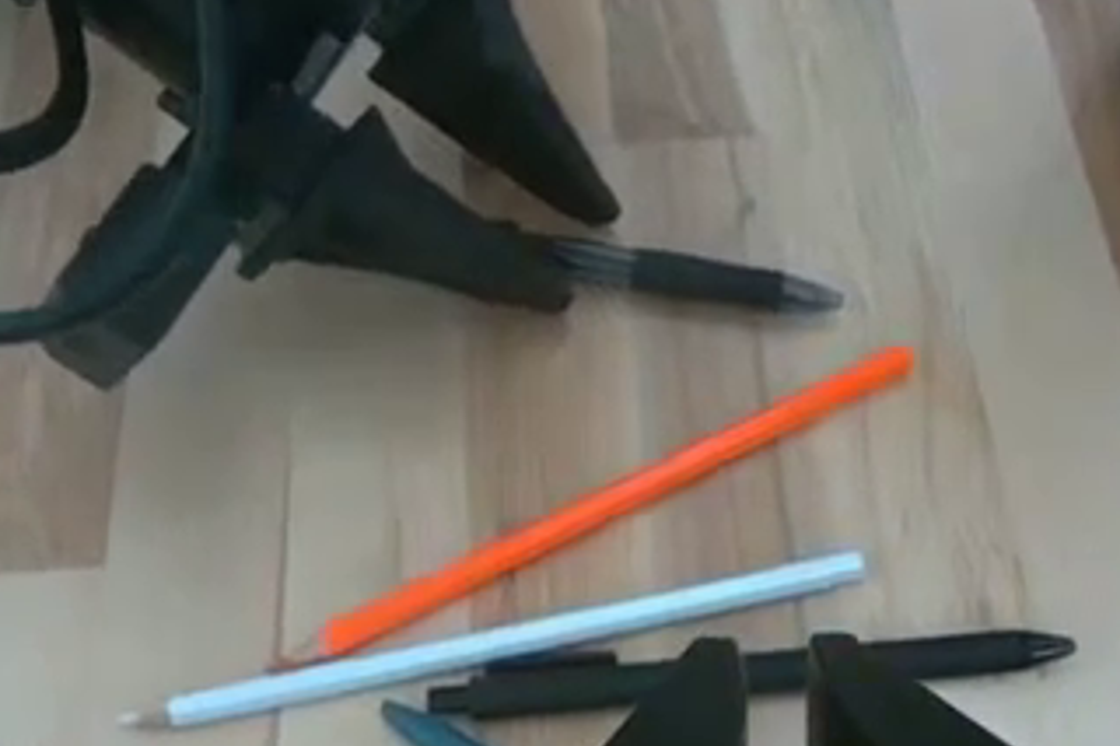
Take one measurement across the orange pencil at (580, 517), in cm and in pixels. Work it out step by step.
Real size ≈ 16.2 cm
Opposite edges: (320, 646), (910, 355)
Size in the image = sqrt((910 - 320)^2 + (646 - 355)^2) = 658 px
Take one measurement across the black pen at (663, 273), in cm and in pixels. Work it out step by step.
Real size ≈ 7.9 cm
Opposite edges: (552, 255), (842, 303)
Size in the image = sqrt((842 - 552)^2 + (303 - 255)^2) = 294 px
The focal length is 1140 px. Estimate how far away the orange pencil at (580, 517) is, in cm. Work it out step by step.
Depth = focal length * real size / size in the image = 1140 * 16.2 / 658 = 28.1 cm
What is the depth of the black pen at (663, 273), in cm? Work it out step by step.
Depth = focal length * real size / size in the image = 1140 * 7.9 / 294 = 30.6 cm
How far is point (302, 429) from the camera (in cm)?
28.8
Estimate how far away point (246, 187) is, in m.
0.23
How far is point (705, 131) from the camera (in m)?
0.33
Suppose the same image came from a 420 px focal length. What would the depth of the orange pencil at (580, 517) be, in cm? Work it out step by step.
Depth = focal length * real size / size in the image = 420 * 16.2 / 658 = 10.3 cm
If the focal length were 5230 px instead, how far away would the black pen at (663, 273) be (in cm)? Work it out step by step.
Depth = focal length * real size / size in the image = 5230 * 7.9 / 294 = 140.5 cm
